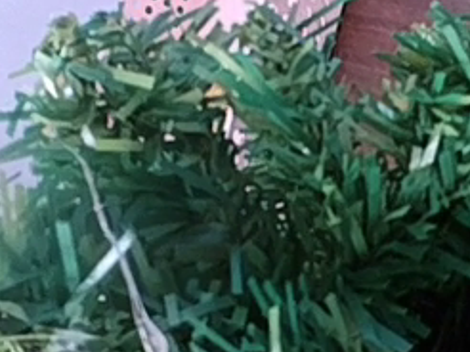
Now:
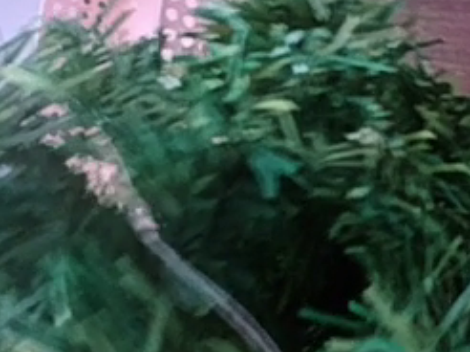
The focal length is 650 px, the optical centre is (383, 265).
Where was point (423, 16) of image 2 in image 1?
out of view
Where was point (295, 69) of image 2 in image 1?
out of view
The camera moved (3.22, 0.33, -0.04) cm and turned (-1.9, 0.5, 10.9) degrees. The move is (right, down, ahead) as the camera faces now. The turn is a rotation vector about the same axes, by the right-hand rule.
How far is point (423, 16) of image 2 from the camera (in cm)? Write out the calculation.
Match in image 1: out of view, so can't triangulate
Depth: about 36.0 cm
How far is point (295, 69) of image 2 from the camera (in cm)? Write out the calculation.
Match in image 1: out of view, so can't triangulate
Depth: about 10.8 cm
